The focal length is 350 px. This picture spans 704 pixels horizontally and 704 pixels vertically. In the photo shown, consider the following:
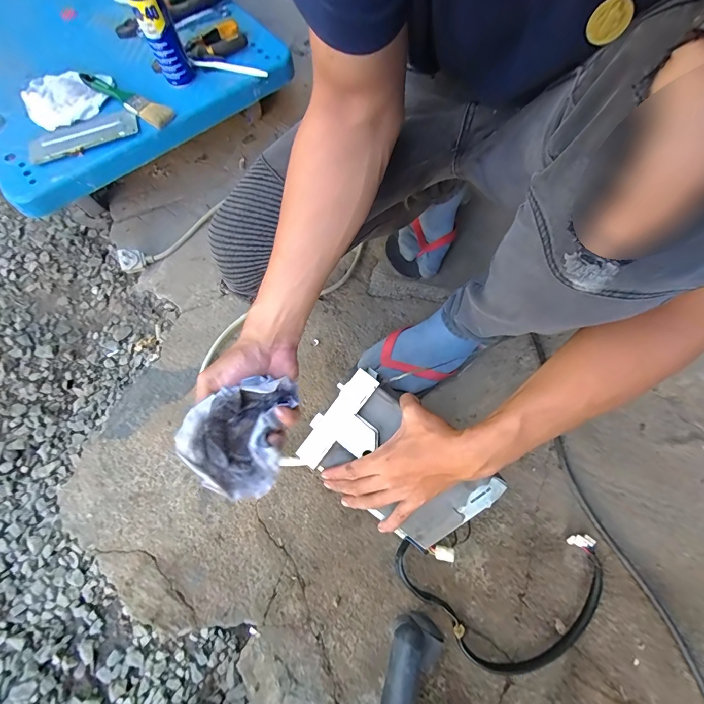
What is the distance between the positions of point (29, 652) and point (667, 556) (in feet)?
3.047

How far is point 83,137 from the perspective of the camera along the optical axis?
590 millimetres

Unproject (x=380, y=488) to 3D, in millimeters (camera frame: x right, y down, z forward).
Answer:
(35, 168, 429)

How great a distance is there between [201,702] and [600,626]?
0.557m

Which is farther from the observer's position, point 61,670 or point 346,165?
point 61,670

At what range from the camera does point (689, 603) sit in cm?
51.3

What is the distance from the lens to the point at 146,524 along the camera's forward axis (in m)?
0.518

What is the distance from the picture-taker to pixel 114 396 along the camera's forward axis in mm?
611

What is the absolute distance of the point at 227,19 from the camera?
2.252 ft

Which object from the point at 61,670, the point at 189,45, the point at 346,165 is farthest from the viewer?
the point at 189,45

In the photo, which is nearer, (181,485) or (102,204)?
(181,485)

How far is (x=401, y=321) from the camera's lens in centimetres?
66.5

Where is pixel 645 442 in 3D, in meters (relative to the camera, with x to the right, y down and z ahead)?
(0.505, 0.156, 0.601)

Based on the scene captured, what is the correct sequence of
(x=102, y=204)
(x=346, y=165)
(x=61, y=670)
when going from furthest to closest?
(x=102, y=204) > (x=61, y=670) > (x=346, y=165)

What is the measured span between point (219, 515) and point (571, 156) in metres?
0.582

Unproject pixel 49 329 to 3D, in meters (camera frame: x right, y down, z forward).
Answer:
(-0.582, -0.043, 0.671)

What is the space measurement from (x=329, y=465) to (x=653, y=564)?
0.520 m

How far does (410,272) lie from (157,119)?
0.521m

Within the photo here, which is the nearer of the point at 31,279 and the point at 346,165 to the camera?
the point at 346,165

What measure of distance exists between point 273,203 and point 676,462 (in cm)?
75.7

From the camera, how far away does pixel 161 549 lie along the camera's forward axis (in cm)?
50.6

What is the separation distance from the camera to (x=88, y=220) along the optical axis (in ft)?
2.499

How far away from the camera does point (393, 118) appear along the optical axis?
1.095 ft
